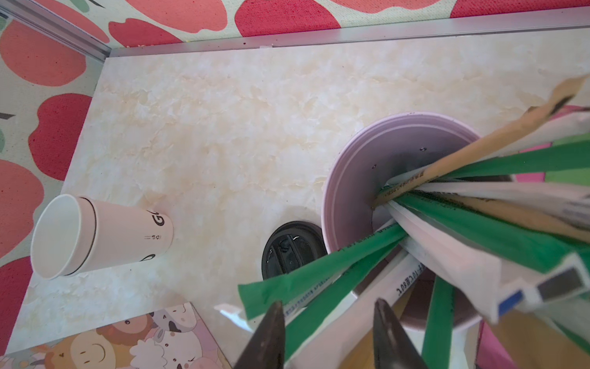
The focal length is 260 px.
Input: How far away does the pink holder @ <355, 168> sit from the point where this was shot? Reply in plain English.
Output: It's about 17.3 centimeters away.
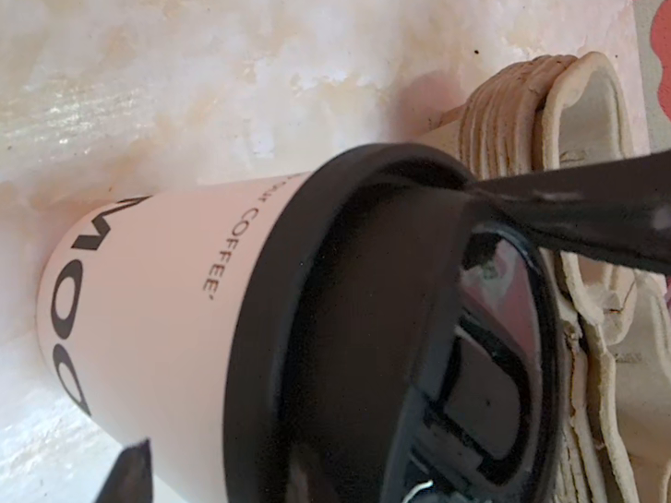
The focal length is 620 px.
Input: How far away does pixel <469, 51> sit from the point where this was shot? Reply in plain English.
Output: It's about 37.8 centimeters away.
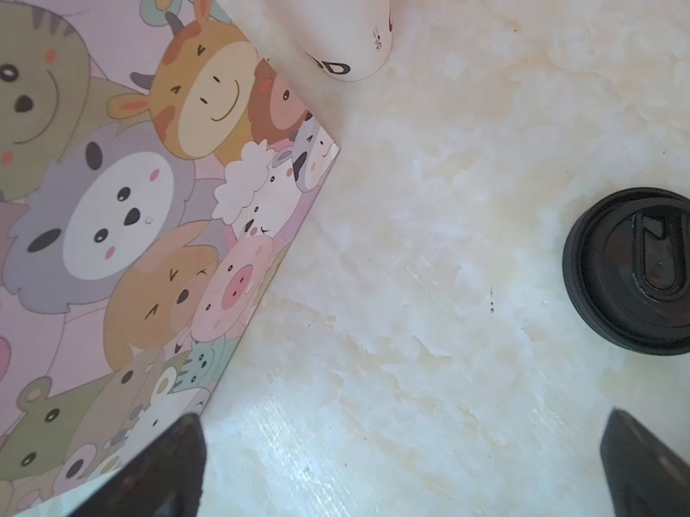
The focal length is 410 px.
Input: How far away does the marbled tabletop @ <443, 138> sit from the point where this was shot? Reply in plain English.
Output: It's about 27.4 centimeters away.
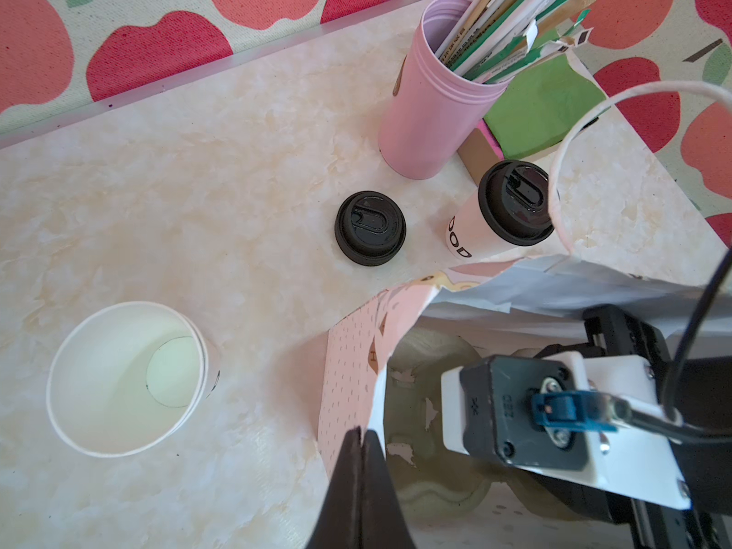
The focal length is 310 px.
Input: How far away does the open white cup @ <127, 380> sit from the point where this was shot? Reply in plain English.
Output: It's about 25.7 centimeters away.
